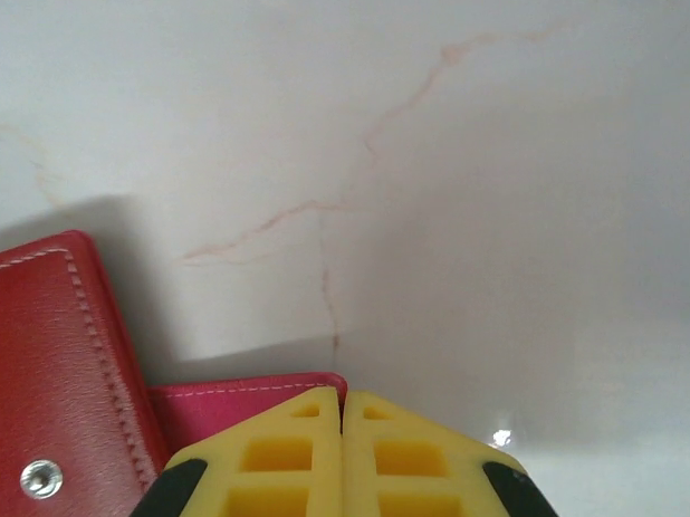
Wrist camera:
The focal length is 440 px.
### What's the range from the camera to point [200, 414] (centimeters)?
10.7

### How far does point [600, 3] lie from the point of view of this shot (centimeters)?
10.3

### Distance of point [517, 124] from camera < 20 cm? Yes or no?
Yes.

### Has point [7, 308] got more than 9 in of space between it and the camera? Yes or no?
No.

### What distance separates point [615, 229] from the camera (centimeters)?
10.7

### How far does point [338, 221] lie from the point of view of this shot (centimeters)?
11.0

